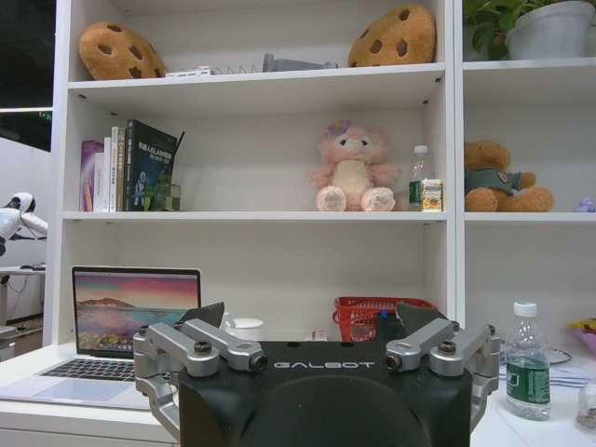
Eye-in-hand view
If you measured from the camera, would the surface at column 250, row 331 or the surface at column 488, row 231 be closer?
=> The surface at column 250, row 331 is closer to the camera.
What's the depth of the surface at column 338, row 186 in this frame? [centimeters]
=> Its depth is about 95.0 cm.
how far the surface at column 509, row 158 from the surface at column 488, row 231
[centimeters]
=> Around 21.8 cm, point to point.
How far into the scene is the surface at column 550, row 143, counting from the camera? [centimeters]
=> The camera is 102.4 cm from the surface at column 550, row 143.
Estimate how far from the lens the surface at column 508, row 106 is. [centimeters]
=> It's about 103.4 cm away.
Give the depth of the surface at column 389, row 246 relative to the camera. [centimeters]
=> 106.8 cm, roughly.
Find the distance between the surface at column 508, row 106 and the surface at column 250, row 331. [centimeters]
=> It comes to 94.3 cm.
